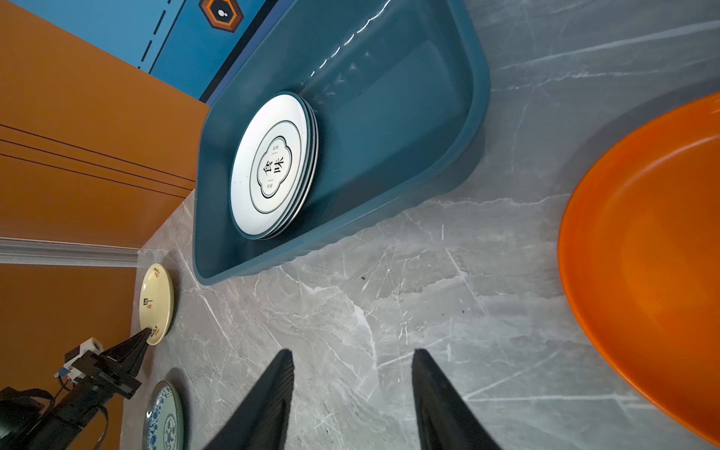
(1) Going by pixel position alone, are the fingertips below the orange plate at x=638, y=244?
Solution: yes
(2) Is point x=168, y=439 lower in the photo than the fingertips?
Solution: yes
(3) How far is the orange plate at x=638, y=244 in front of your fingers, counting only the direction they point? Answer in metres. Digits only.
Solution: 0.049
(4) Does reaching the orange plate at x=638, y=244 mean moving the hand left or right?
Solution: right
